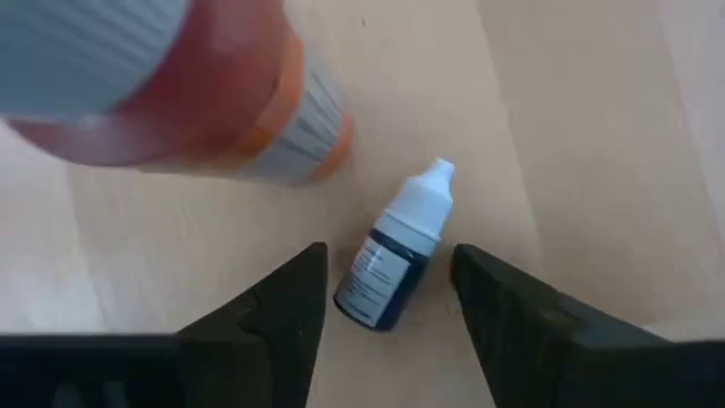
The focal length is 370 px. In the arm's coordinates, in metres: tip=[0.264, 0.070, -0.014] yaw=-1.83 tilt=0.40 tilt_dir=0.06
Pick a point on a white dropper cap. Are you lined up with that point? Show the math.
White dropper cap: pixel (423, 204)
Where the gripper would land: (398, 266)
Offset right in the image: about 0.007 m
Offset up in the image: about 0.017 m
Image right, in the arm's axes = (cos(yaw), sin(yaw)) = (cos(-1.83), sin(-1.83)) = (-0.256, -0.967)
Image up, in the arm's axes = (-sin(yaw), cos(yaw)) = (0.967, -0.256)
Move = offset right * image right + offset up * image up = 0.007 * (-0.256, -0.967) + 0.017 * (0.967, -0.256) = (0.015, -0.011) m
New position = tip + move = (0.264, 0.070) + (0.015, -0.011) = (0.279, 0.059) m
Length of the move = sqrt(0.015^2 + (-0.011)^2) = 0.019 m
Lined up (within 0.02 m)? 0.019 < 0.02, so yes
